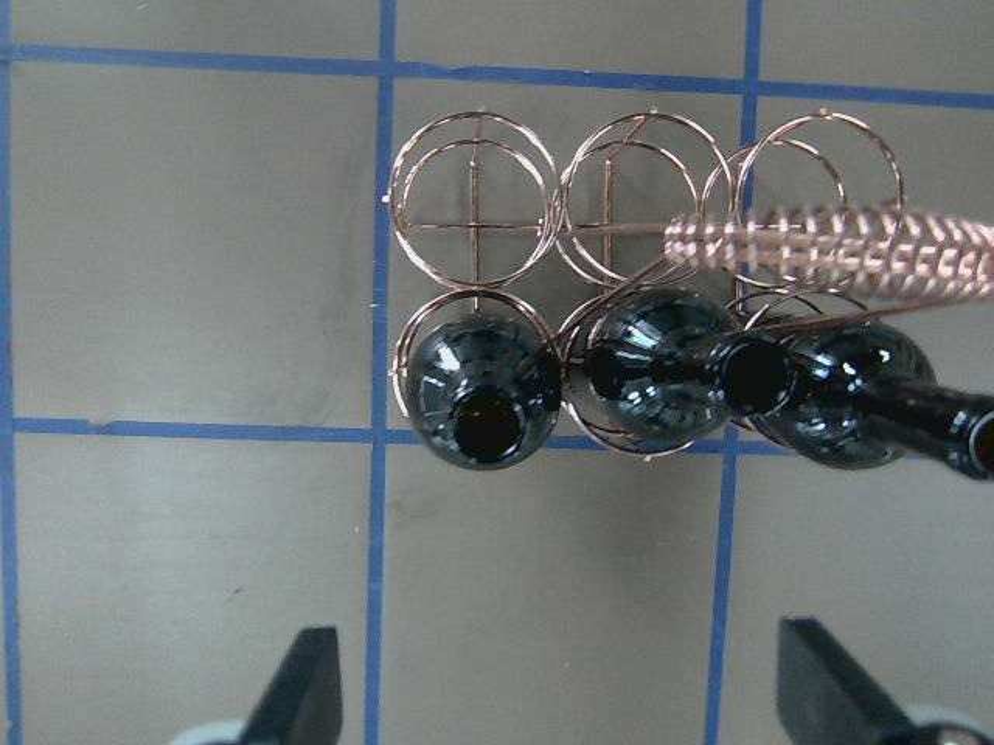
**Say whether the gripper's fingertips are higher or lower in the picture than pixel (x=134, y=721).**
higher

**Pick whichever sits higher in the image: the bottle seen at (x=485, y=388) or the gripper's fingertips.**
the bottle seen at (x=485, y=388)

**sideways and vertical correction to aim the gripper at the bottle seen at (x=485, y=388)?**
left by 0.017 metres; up by 0.048 metres

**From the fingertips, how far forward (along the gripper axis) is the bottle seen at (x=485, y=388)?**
0.067 metres

